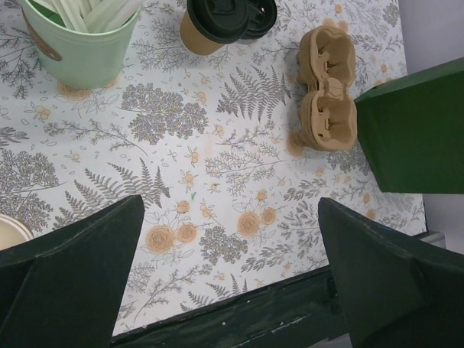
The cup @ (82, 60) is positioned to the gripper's left.
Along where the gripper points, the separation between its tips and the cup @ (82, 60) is 0.204 m.
